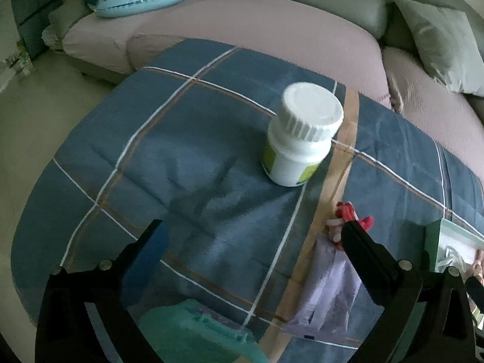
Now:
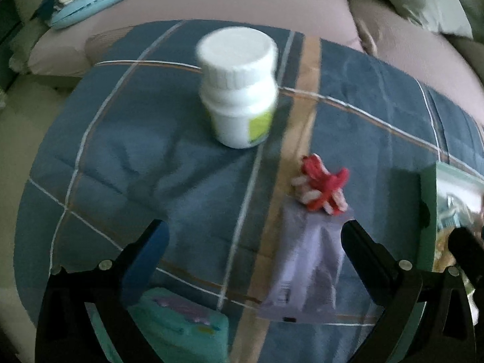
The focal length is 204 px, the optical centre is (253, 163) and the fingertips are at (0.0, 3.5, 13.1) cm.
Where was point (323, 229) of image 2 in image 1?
[347, 264]
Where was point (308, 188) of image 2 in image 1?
[340, 229]
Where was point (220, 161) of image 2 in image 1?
[267, 195]
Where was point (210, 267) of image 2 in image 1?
[245, 287]
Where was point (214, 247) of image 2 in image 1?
[253, 269]
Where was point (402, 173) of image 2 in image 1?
[411, 226]
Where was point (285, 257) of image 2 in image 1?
[314, 284]
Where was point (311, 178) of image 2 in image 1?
[345, 221]
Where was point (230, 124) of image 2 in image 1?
[288, 166]
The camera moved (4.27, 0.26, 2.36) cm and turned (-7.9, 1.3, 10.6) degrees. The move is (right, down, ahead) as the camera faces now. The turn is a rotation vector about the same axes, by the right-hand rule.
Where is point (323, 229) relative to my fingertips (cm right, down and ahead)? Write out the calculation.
Match in image 1: (347, 264)
Lens distortion: too large to triangulate
Depth ≈ 14.8 cm
Right of the camera ≈ 5.5 cm
Down from the camera ≈ 5.2 cm
Offset = (right, down, depth) − fingertips = (5.5, 5.2, 14.8) − (0.0, 3.5, 13.1) = (5.5, 1.7, 1.7) cm
Would closing now pinch that exact spot? no
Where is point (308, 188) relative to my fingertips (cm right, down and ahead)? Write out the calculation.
Match in image 1: (340, 229)
Lens distortion: too large to triangulate
Depth ≈ 15.4 cm
Right of the camera ≈ 4.3 cm
Down from the camera ≈ 2.0 cm
Offset = (right, down, depth) − fingertips = (4.3, 2.0, 15.4) − (0.0, 3.5, 13.1) = (4.3, -1.5, 2.3) cm
Would closing now pinch that exact spot? no
